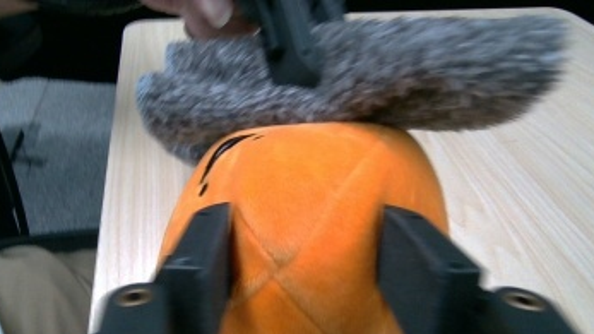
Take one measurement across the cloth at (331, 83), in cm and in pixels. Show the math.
Physical size: about 14.1 cm
Edges: (139, 106), (563, 56)
Size in pixels = sqrt((563 - 139)^2 + (106 - 56)^2) = 427 px
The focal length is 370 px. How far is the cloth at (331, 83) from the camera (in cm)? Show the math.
Depth = focal length * physical size / size in pixels = 370 * 14.1 / 427 = 12.2 cm
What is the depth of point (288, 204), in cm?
9.3
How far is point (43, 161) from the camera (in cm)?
120.5
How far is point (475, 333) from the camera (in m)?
0.07
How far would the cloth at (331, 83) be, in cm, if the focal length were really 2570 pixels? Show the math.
Depth = focal length * physical size / size in pixels = 2570 * 14.1 / 427 = 84.9 cm
